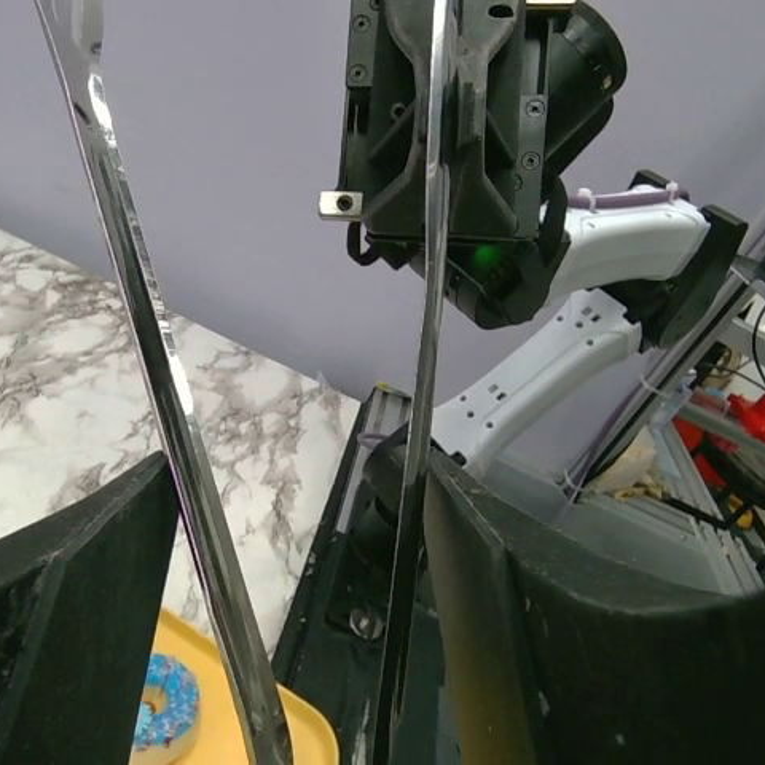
[INFO] the yellow tray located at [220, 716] horizontal side vs hand: Left
[INFO] the blue doughnut distance to camera: 37.8 centimeters
[INFO] the blue doughnut left/right from fingers: Left 9.7 centimeters
[INFO] the yellow tray offset from the jaw tips along pointing direction: 2.1 centimeters
